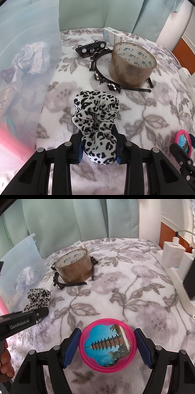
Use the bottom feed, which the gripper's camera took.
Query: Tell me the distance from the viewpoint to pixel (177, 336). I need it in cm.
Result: 8.8
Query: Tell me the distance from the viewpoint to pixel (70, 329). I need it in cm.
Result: 14.2
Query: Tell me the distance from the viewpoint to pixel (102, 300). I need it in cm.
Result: 16.2
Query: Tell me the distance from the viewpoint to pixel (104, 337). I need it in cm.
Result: 10.3
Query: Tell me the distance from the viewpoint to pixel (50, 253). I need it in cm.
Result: 41.8
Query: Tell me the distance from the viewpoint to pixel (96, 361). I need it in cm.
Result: 8.4
